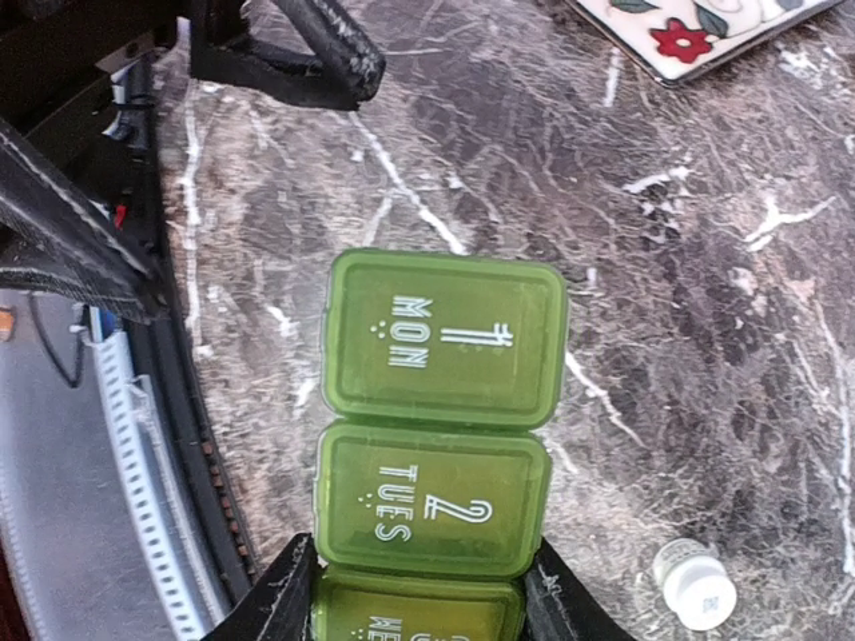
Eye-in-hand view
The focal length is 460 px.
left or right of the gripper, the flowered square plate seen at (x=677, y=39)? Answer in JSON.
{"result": "right"}

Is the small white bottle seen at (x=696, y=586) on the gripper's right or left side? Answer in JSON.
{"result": "right"}

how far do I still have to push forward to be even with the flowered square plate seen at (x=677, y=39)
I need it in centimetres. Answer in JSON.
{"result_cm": 19.7}

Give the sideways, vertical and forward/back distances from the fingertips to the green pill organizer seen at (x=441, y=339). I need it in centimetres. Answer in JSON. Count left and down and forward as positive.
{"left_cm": -0.4, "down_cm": -5.3, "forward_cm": 0.4}

